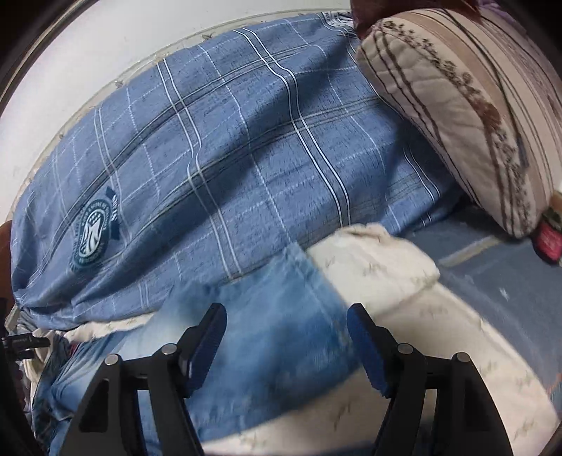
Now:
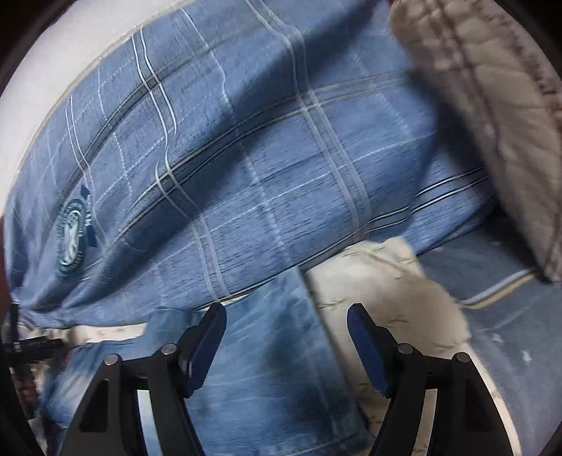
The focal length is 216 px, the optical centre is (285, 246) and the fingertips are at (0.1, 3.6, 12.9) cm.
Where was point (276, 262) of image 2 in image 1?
[280, 240]
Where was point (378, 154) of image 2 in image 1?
[352, 158]
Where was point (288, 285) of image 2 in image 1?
[290, 254]
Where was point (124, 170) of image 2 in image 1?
[152, 174]
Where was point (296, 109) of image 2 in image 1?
[292, 131]
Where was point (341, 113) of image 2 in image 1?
[324, 131]
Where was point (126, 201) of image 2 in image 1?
[153, 199]
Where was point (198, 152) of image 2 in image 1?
[222, 158]
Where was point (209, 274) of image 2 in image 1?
[224, 256]
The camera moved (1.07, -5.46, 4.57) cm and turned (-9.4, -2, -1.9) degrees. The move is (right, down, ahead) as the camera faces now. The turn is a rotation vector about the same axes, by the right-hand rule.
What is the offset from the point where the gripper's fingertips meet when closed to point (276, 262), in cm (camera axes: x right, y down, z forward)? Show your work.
Same point in image 1: (280, 240)
Lens distortion: small
With the camera's turn undone = (280, 240) rotated by (9.4, 2, 1.9) degrees = (288, 204)
Shift in y = 204 - 262 = -58 px
Pixels from centre = 204 - 246 = -42 px
Depth = (focal length * move down - pixels from centre * move ahead) / shift = (216 * (-5.46) - (-42) * 4.57) / (-58) = (-1179.36 - (-191.94)) / (-58) = -987.42 / (-58) = 17.0 cm
Right of the camera = (x - centre x) * depth / focal length = (276 - 285) * 17.0 / 216 = -0.7 cm
Down from the camera = (y - centre y) * depth / focal length = (262 - 246) * 17.0 / 216 = 1.3 cm
From the fingertips = (right, down, depth) - fingertips = (-0.7, 1.3, 17.0) - (0.1, 3.6, 12.9) = (-0.8, -2.3, 4.1) cm
Would closing now pinch that exact spot? no
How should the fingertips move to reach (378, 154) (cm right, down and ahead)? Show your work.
Same point in image 1: (352, 158)
Lens distortion: large, but it has little effect on this depth
With the camera's turn undone = (352, 158) rotated by (9.4, 2, 1.9) degrees = (370, 115)
Shift in y = 115 - 154 = -39 px
Pixels from centre = 115 - 246 = -131 px
Depth = (focal length * move down - pixels from centre * move ahead) / shift = (216 * (-5.46) - (-131) * 4.57) / (-39) = (-1179.36 - (-598.67)) / (-39) = -580.69 / (-39) = 14.9 cm
Right of the camera ~ 7.4 cm
Down from the camera ~ -7.4 cm
From the fingertips = (right, down, depth) - fingertips = (7.4, -7.4, 14.9) - (0.1, 3.6, 12.9) = (7.3, -11.0, 2.0) cm
Would closing now pinch that exact spot? no
